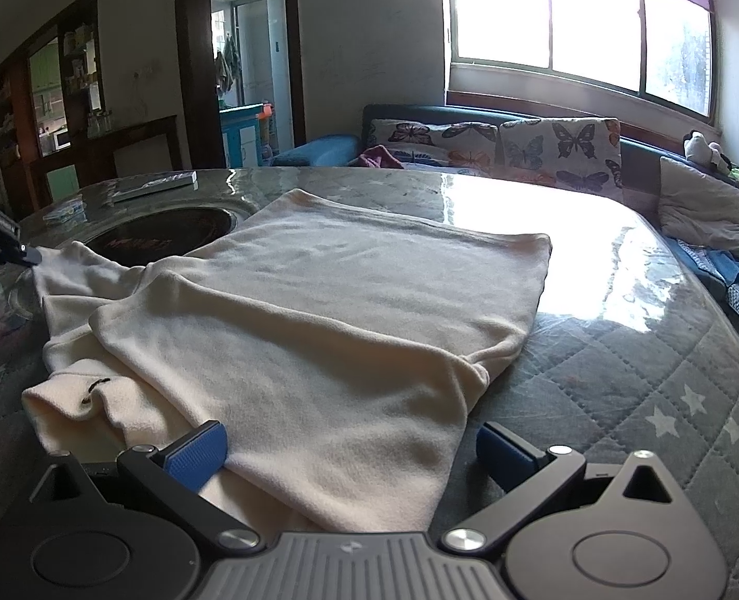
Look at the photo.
Question: Which sits further from the lens, the quilted star-print table located at (663, 390) or point (330, 289)?
Answer: point (330, 289)

Question: What is the distance between the camera and point (427, 79)? [centimetres]
Answer: 176.5cm

Question: Which is closer to where the photo was taken from, point (41, 187) or point (72, 251)?
Answer: point (72, 251)

Question: What's the distance from my viewpoint to point (323, 456)? [centimetres]
Answer: 13.7cm

Question: Range to point (638, 378)? [centimetres]
Answer: 18.8cm

Question: Please tell me the depth of point (205, 200) as seen from the camera. [centimetres]
Answer: 50.6cm

